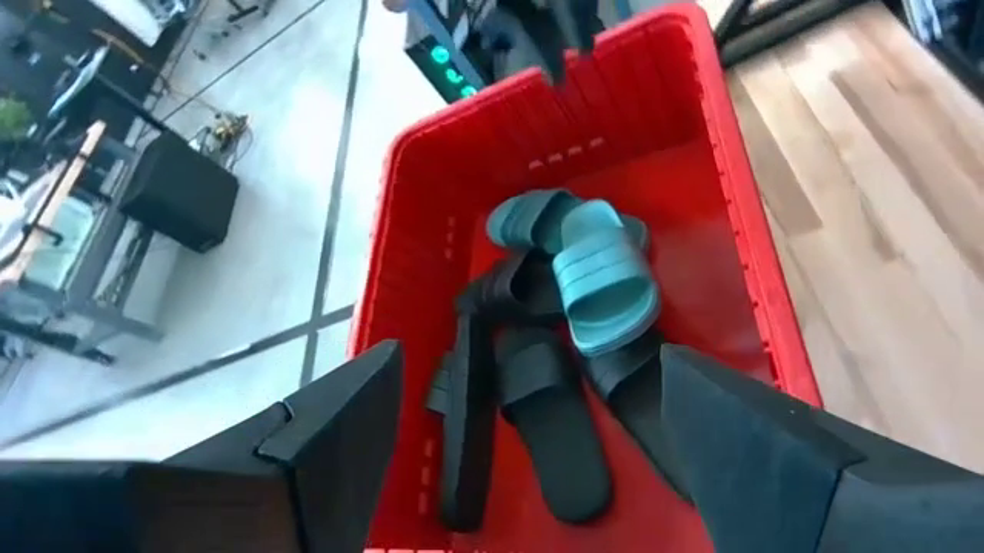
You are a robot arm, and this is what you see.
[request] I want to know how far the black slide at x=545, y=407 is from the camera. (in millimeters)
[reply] 585 millimeters
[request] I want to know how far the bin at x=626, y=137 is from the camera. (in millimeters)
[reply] 702 millimeters
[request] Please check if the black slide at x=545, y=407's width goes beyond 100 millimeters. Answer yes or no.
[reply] No
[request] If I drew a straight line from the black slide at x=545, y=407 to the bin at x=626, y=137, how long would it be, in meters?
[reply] 0.392 meters
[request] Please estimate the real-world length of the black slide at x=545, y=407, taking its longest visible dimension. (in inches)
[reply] 9.1 inches
